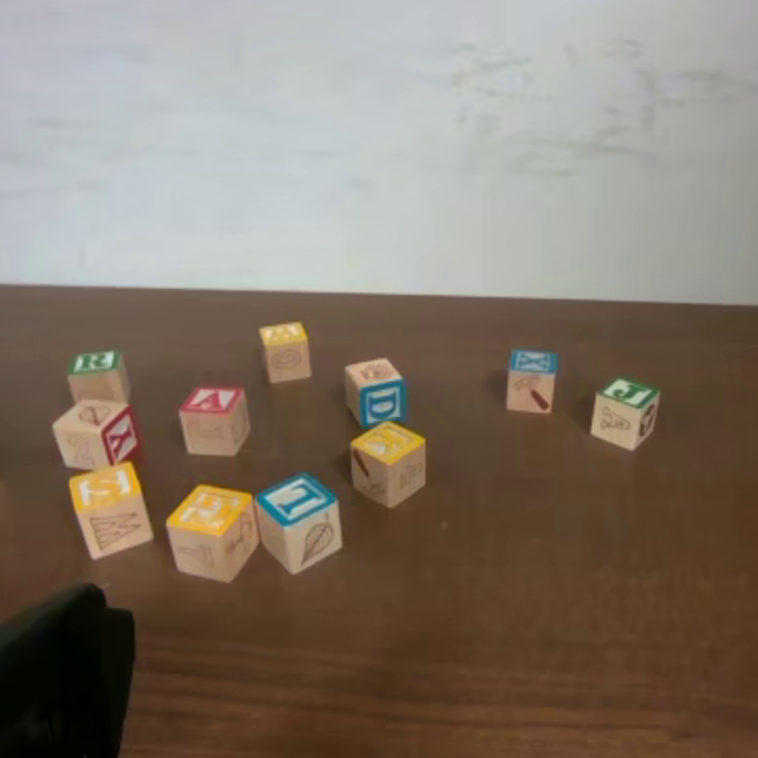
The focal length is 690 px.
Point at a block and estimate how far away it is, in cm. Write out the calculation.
Location: (295, 506)
Opposite edges: (261, 542), (338, 503)
Size in pixels = √((338 - 261)² + (542 - 503)²) = 86 px
Actual size ≈ 4.3 cm
Depth = focal length × actual size / size in pixels = 690 × 4.3 / 86 = 34.5 cm
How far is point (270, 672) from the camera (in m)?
0.286
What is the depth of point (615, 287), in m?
0.636
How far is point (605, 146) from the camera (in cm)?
57.2
